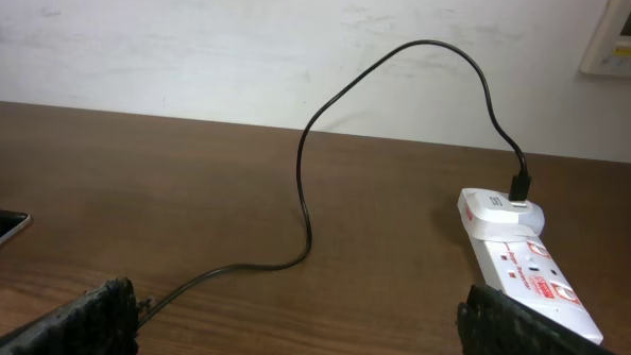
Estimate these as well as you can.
Prompt: Can you tell if the spot at (201, 123) is more than 32 cm away from the camera?
Response: Yes.

Prompt: Can you tell if the spot at (405, 164) is more than 80 cm away from the camera?
Response: No.

Prompt: Can you tell if the spot at (507, 93) is more than 40 cm away from the camera?
Response: Yes.

Prompt: Can you tell if the spot at (90, 47) is more than 100 cm away from the camera?
Response: No.

Prompt: Can you tell if the spot at (542, 271) is more than 20 cm away from the camera?
Response: Yes.

Prompt: Can you tell if the spot at (309, 6) is more than 20 cm away from the camera?
Response: Yes.

Prompt: Depth reading at the spot at (73, 161)?
Response: Roughly 48.7 cm from the viewpoint.

